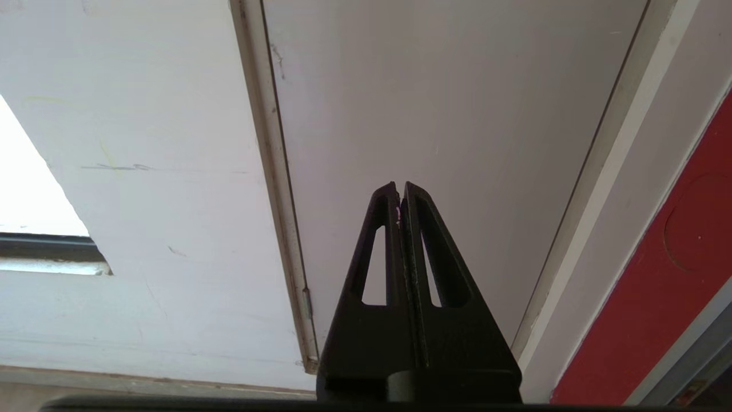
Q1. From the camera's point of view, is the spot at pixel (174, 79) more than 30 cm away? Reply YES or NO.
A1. YES

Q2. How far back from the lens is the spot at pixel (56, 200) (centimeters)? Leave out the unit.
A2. 84.2

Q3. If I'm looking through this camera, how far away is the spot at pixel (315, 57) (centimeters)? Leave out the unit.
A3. 55.0

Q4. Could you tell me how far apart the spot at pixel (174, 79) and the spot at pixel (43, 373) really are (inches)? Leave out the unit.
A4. 47.0

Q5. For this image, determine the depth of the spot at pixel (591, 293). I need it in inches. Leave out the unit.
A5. 29.2

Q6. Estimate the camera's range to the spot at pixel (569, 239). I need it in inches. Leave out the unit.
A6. 27.8

